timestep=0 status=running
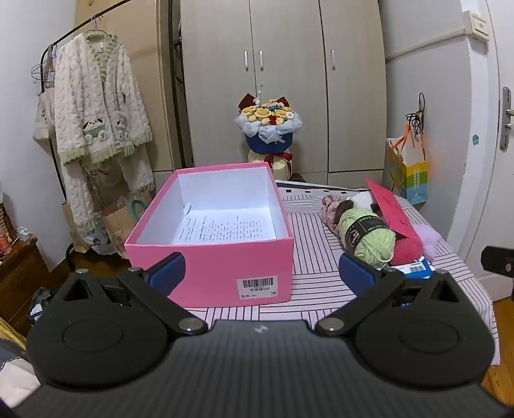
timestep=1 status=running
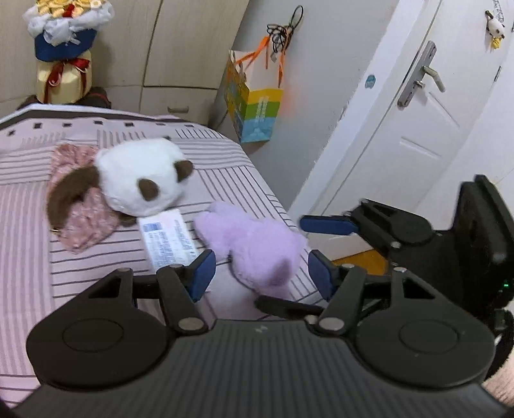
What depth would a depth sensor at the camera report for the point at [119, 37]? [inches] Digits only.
23.3
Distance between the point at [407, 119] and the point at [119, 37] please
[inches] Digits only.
39.3
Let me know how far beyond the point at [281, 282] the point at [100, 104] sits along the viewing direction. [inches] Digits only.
15.9
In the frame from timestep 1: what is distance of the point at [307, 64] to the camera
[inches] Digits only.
22.6
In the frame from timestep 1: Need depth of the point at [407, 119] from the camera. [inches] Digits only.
23.5
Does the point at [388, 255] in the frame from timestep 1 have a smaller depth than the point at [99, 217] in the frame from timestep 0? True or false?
True.
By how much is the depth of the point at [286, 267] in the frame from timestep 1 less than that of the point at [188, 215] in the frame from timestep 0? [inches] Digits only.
13.5
